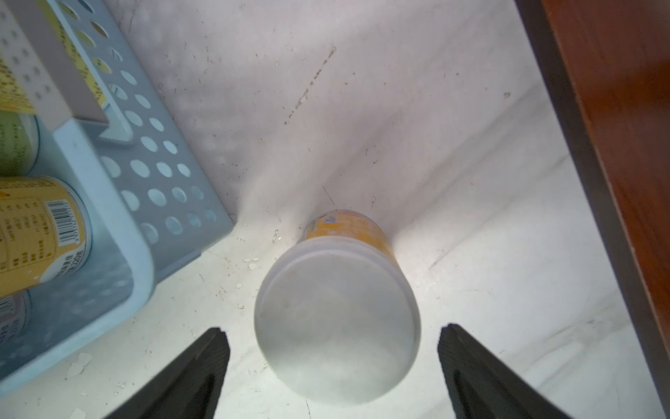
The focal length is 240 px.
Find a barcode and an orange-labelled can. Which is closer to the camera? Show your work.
Barcode: at (62, 221), depth ≈ 16.4 cm
Orange-labelled can: at (337, 326), depth ≈ 9.1 cm
Comparison: 9.1 < 16.4
Closer to the camera: orange-labelled can
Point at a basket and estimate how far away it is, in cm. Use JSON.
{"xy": [120, 225], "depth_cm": 8.4}
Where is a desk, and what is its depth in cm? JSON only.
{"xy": [363, 109], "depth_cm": 15.1}
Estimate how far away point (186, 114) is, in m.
0.16
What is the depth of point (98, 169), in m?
0.08
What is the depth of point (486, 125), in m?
0.14
